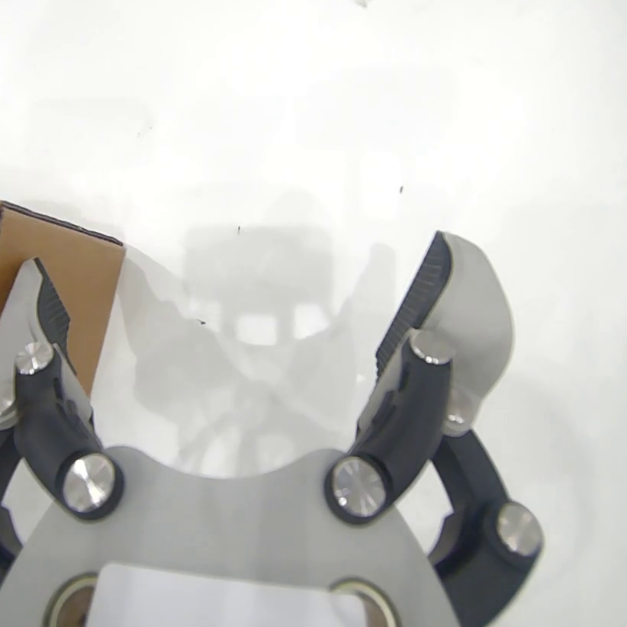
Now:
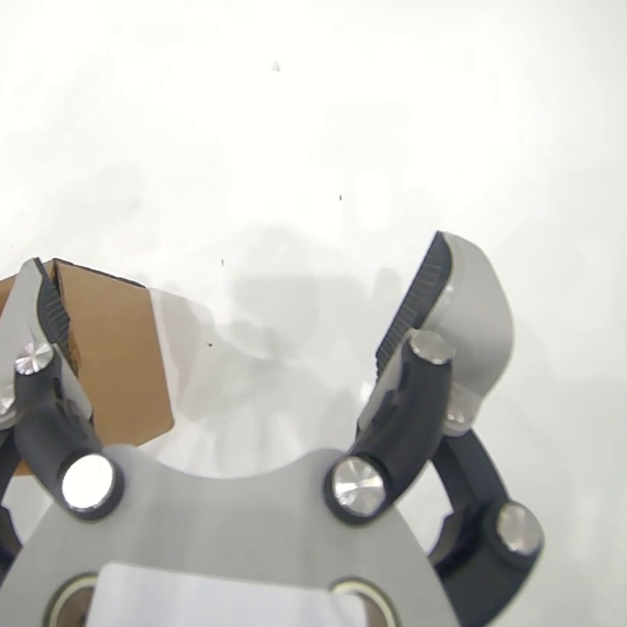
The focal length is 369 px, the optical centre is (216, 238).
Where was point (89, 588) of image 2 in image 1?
on the gripper
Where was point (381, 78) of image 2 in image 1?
[490, 53]
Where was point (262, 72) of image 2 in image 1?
[344, 1]
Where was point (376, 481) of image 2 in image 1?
on the gripper
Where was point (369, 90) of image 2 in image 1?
[472, 63]
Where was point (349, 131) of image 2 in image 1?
[435, 109]
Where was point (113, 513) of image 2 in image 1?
on the gripper
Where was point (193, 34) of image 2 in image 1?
out of view
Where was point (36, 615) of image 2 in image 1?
on the gripper
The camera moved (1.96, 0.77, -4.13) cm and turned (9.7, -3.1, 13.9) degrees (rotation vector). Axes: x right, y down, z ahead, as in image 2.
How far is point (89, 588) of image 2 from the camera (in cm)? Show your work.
In image 1: it moves with the camera, so can't triangulate
Estimated depth: about 4.7 cm
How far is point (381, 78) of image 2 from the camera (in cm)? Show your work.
In image 1: (490, 53)
Lens distortion: small
Corrected for the turn = (490, 53) rotated by (-9.7, 3.1, -13.9) degrees = (454, 62)
Disparity in x = 454 - 381 = 73 px
Pixels from centre = 454 - 216 = 238 px
Depth = (focal length * move right - pixels from centre * move ahead) / disparity = (369 * 1.96 - 238 * (-4.13)) / 73 = (723.24 - (-982.94)) / 73 = 1706.18 / 73 = 23.4 cm
